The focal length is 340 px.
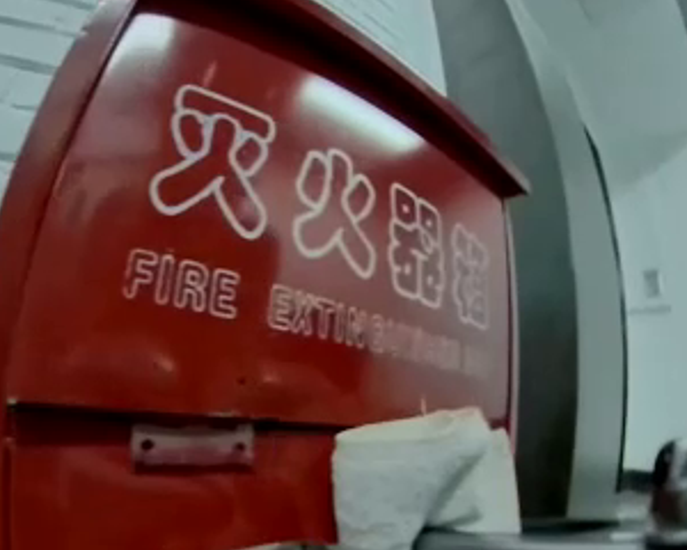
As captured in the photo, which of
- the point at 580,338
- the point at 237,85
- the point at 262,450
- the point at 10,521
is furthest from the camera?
the point at 580,338

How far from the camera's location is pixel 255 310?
5.07 inches

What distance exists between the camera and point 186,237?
11.9cm

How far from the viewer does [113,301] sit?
0.097 meters

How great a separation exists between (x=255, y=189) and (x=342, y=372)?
88 millimetres

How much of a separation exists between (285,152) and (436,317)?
12.3 cm

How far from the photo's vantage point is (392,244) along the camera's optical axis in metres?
0.193

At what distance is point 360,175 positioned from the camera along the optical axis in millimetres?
192

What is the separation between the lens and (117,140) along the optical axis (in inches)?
4.51

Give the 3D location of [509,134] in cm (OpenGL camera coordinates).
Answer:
(29.3, 25.8, -61.1)

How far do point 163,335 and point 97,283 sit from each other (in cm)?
2.8

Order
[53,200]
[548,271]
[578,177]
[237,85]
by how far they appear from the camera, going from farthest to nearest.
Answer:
[578,177], [548,271], [237,85], [53,200]

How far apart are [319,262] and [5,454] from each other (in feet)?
0.461

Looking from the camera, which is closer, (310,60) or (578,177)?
(310,60)

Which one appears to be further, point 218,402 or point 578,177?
point 578,177

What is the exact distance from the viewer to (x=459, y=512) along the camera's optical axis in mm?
127

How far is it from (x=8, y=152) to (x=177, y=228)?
0.322m

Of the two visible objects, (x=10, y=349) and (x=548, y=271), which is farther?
(x=548, y=271)

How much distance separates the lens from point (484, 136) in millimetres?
294

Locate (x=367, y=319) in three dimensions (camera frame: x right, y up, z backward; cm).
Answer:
(1.2, -2.1, -16.7)

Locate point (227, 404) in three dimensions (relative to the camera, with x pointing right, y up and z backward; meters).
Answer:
(-0.041, -0.045, -0.112)

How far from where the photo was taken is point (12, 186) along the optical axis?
0.088m

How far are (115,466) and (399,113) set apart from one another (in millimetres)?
255
